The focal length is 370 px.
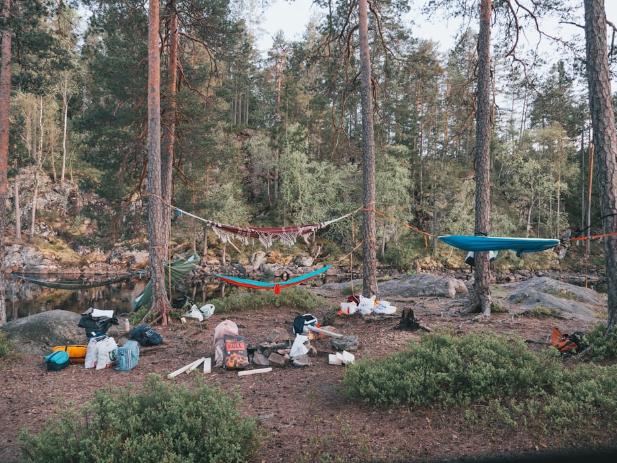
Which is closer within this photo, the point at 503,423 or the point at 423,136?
the point at 503,423

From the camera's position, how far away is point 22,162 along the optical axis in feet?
26.5

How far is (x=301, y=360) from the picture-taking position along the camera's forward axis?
4.20 metres

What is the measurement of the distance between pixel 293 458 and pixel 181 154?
7.89 metres

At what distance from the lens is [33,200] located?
17.2 m

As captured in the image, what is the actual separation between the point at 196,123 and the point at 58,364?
7059 millimetres

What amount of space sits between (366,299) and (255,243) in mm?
13527

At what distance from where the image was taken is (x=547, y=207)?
19.5m

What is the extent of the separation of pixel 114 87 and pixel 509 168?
700 inches

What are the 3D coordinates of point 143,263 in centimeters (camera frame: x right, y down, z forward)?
(-748, 143, 1715)

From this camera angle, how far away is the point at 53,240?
17409mm

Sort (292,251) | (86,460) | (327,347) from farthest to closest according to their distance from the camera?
1. (292,251)
2. (327,347)
3. (86,460)

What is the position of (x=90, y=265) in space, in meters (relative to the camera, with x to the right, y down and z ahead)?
(-9.41, 1.48, 16.42)

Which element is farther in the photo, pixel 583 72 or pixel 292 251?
pixel 292 251

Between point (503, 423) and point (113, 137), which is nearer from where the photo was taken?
point (503, 423)

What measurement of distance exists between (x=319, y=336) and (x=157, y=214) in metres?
3.16

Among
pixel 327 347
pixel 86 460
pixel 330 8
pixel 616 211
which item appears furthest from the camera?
pixel 330 8

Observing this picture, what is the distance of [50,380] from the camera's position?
12.8ft

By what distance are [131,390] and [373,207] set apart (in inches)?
180

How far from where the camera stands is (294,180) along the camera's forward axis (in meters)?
18.6

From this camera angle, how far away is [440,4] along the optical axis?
21.9ft

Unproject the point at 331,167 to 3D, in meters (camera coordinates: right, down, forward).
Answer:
(1.16, -3.15, 18.33)

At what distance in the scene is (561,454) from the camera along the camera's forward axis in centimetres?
205
